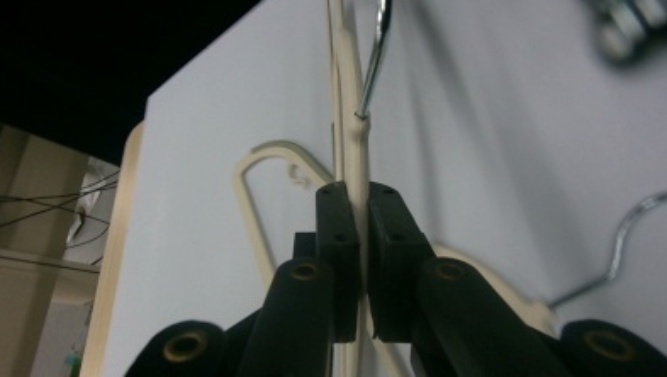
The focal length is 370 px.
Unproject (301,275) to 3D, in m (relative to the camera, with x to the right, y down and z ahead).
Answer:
(-0.006, 0.017, 0.072)

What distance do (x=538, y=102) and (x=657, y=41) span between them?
51mm

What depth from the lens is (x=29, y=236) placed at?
1327mm

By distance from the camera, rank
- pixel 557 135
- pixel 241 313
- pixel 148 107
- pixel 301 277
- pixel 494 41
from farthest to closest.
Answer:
pixel 148 107, pixel 241 313, pixel 494 41, pixel 557 135, pixel 301 277

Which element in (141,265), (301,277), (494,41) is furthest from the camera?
(141,265)

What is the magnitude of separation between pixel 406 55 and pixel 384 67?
17 millimetres

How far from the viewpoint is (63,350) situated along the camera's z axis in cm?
176.5

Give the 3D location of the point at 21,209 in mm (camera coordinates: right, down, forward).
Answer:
(-1155, 78, 1320)

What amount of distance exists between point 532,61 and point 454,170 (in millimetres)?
70

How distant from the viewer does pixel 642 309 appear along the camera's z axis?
139 mm

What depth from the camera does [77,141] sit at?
117.7 cm

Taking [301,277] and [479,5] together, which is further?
[479,5]

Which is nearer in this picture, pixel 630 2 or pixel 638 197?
pixel 638 197

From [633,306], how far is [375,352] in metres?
0.112

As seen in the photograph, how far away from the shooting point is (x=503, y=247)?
0.174 metres

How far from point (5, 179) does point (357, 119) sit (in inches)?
66.98

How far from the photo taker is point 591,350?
55mm

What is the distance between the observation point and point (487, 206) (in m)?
0.185

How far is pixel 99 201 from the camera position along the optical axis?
2098 millimetres

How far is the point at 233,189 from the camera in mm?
315

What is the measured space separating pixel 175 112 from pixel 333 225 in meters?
0.405

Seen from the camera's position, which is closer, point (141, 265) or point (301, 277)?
point (301, 277)

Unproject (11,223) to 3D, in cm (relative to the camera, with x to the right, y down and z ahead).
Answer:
(-116.5, 12.6, 128.9)
